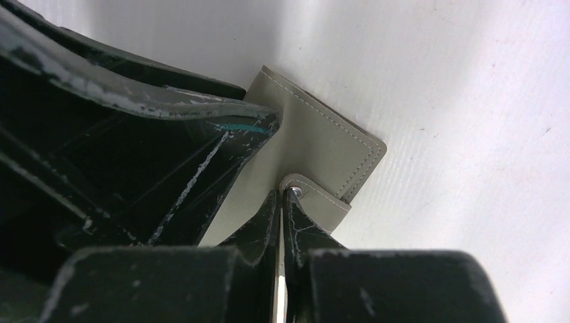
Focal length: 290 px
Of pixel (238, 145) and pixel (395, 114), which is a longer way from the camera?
pixel (395, 114)
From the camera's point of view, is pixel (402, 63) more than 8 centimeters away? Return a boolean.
True
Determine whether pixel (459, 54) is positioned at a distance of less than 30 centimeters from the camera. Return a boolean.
True
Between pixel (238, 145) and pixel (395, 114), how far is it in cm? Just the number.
9.0
